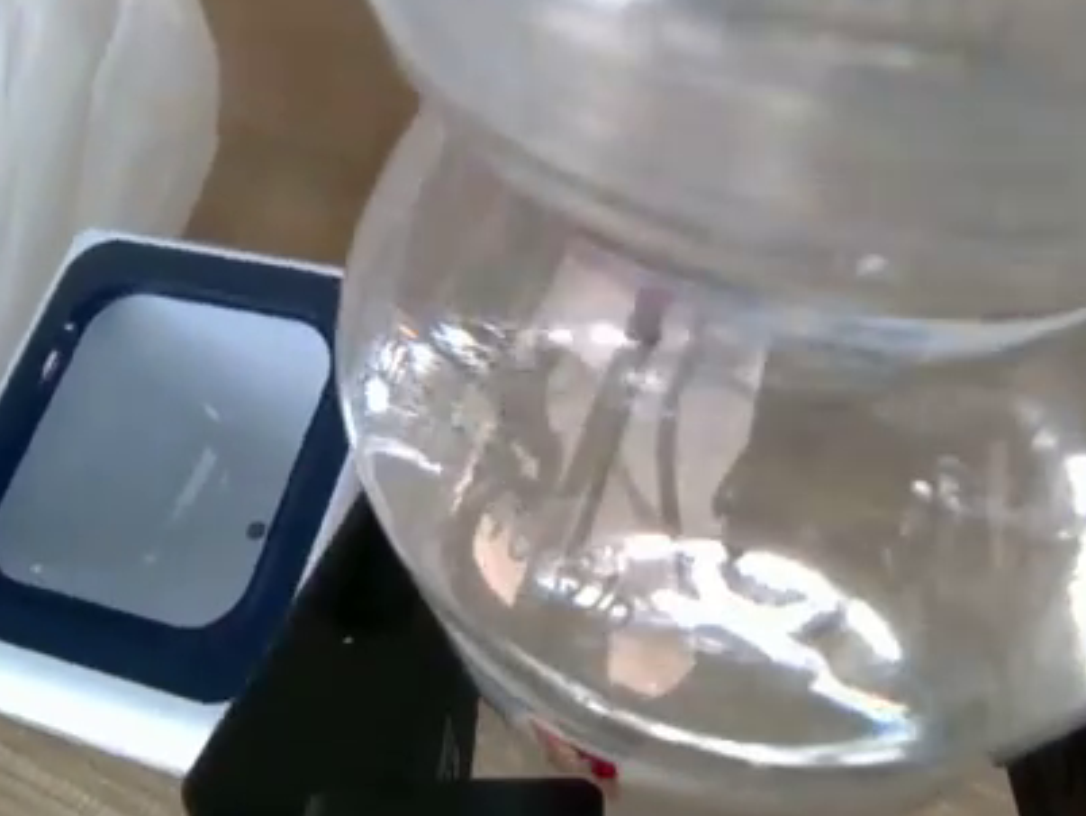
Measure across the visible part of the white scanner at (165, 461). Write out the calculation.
True size ≈ 10.3 cm
Opposite edges: (31, 723), (269, 259)
Size in the image = √((269 - 31)² + (723 - 259)²) = 521 px
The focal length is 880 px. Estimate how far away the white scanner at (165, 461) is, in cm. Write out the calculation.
Distance from the camera = focal length × true size / size in the image = 880 × 10.3 / 521 = 17.4 cm
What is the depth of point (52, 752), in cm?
21.4
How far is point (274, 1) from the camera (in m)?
0.354
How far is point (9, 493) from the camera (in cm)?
18.2
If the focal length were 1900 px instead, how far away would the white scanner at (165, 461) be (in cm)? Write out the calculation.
Distance from the camera = focal length × true size / size in the image = 1900 × 10.3 / 521 = 37.6 cm
